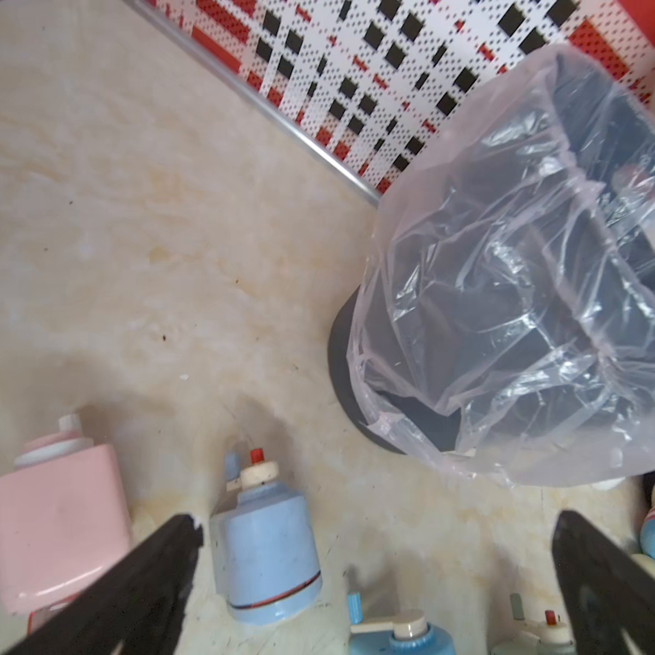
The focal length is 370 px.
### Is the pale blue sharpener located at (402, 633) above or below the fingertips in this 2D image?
The pale blue sharpener located at (402, 633) appears below the fingertips in the 2D image.

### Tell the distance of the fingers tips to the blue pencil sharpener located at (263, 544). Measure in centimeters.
I'd put it at 16.5 cm.

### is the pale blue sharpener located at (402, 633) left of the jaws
no

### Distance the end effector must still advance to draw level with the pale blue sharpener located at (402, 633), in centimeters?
That'd be 8.3 cm.

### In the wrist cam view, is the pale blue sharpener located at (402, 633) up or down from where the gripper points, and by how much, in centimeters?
The pale blue sharpener located at (402, 633) is 22.3 cm down.

